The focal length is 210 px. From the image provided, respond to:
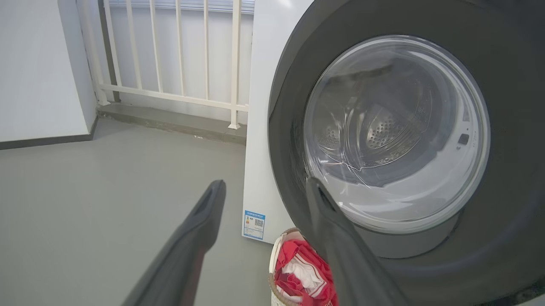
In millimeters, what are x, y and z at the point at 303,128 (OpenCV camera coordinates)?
(75, -43, 481)

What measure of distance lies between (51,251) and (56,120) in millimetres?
801

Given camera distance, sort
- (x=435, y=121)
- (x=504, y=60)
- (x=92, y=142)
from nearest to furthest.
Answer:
(x=504, y=60) < (x=435, y=121) < (x=92, y=142)

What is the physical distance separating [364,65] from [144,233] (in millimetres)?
779

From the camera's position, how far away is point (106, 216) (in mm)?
713

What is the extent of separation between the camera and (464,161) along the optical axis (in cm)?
44.7

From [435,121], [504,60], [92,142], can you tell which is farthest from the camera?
[92,142]

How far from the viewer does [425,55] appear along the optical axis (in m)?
0.373

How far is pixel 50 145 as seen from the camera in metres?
1.086

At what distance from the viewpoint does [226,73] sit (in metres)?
1.286

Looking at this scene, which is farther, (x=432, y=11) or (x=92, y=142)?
(x=92, y=142)

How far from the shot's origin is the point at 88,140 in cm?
117.6

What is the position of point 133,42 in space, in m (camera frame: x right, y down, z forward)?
(-0.855, -0.658, 1.293)

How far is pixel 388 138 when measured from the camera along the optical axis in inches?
19.26

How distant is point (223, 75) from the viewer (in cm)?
129.4

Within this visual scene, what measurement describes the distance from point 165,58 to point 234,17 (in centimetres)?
54.2

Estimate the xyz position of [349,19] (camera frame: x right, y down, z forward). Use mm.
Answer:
(134, -219, 355)

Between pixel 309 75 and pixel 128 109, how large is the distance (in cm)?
149.8

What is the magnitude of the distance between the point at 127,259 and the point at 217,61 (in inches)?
42.66

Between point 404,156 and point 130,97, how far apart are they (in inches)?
68.04

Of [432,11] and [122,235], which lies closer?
[432,11]

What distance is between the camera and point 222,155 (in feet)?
3.851

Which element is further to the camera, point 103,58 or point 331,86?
point 103,58
